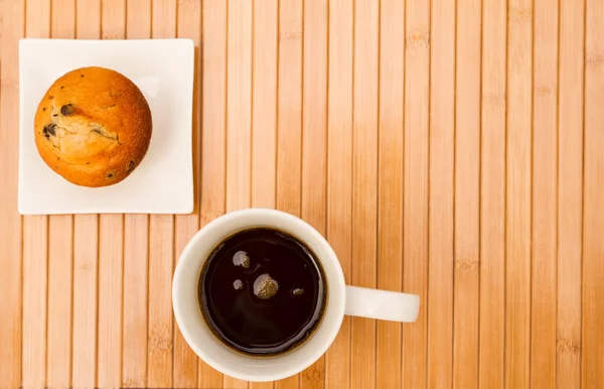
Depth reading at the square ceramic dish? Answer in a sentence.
In camera coordinates, the square ceramic dish has a depth of 15.5 in.

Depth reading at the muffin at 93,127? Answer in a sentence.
In camera coordinates, the muffin at 93,127 has a depth of 13.8 in.

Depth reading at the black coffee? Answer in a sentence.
In camera coordinates, the black coffee has a depth of 14.3 in.

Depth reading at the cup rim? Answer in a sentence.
In camera coordinates, the cup rim has a depth of 13.6 in.

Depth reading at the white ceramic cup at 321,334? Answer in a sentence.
In camera coordinates, the white ceramic cup at 321,334 has a depth of 13.5 in.

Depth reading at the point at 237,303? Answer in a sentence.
In camera coordinates, the point at 237,303 has a depth of 14.3 in.

